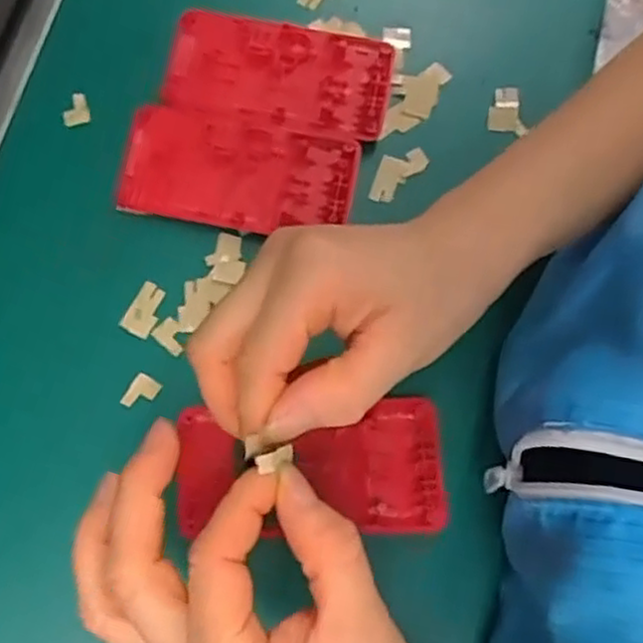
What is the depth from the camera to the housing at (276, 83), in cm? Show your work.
Edges: (169, 56), (390, 96)
Physical size parallel to the image plane ≈ 12.5 cm
Apparent size = √((390 − 169)² + (96 − 56)²) = 225 px
Focal length ≈ 730 px
Distance from the camera = focal length × physical size ÷ apparent size = 730 × 12.5 ÷ 225 = 40.6 cm
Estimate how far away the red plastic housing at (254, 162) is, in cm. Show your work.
Edges: (124, 154), (352, 199)
Physical size parallel to the image plane ≈ 12.3 cm
Apparent size = √((352 − 124)² + (199 − 154)²) = 232 px
Distance from the camera = focal length × physical size ÷ apparent size = 730 × 12.3 ÷ 232 = 38.7 cm
